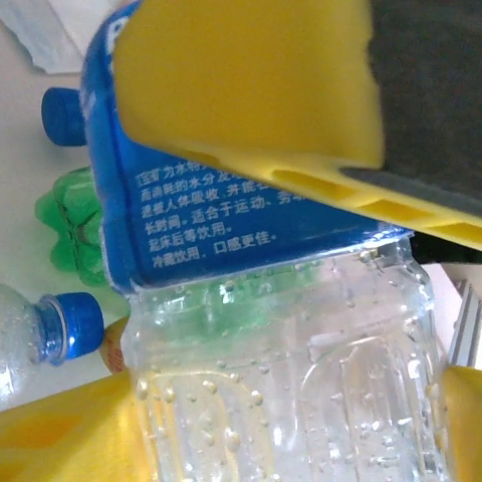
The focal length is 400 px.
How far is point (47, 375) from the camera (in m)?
0.19
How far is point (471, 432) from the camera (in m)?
0.08
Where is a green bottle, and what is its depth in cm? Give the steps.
Pixel: (70, 208)
Opposite edges: (59, 179), (89, 285)
Span in the image = sqrt((89 - 59)^2 + (285 - 179)^2) = 110 px
Physical span ≈ 5.3 cm
Distance from the camera = focal length * physical span / span in the image = 400 * 5.3 / 110 = 19.3 cm
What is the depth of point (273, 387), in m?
0.07
